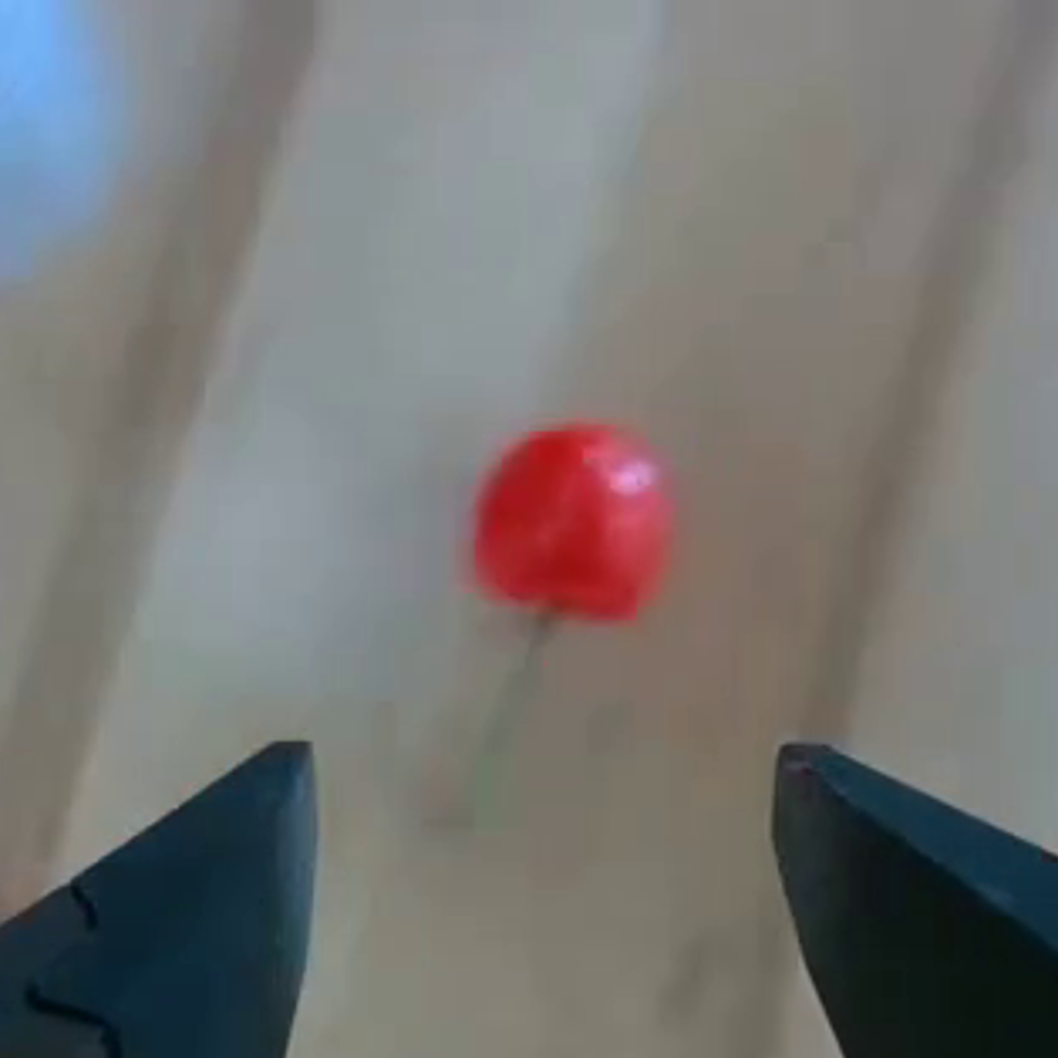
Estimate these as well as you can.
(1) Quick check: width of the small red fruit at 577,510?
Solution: 25mm
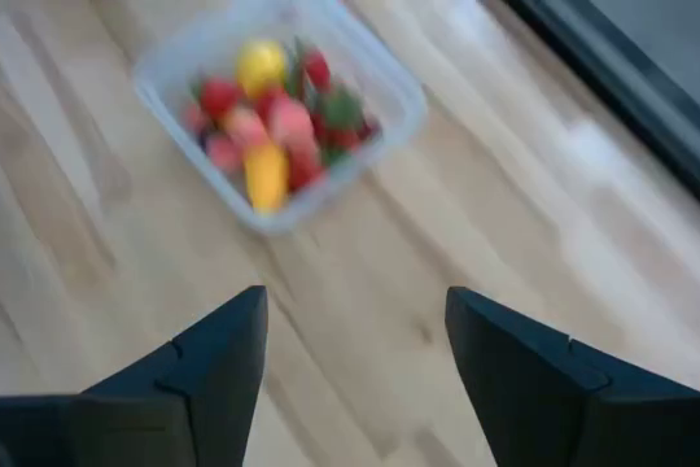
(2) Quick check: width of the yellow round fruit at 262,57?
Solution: 49mm
